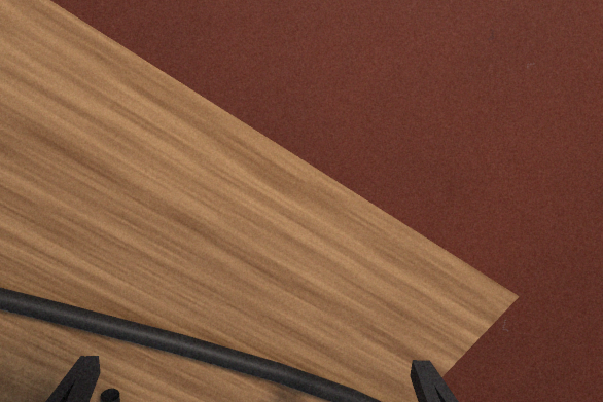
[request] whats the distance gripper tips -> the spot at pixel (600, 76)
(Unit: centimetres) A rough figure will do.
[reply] The spot at pixel (600, 76) is 13 cm away.
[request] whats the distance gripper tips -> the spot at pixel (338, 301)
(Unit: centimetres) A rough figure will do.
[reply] The spot at pixel (338, 301) is 6 cm away.
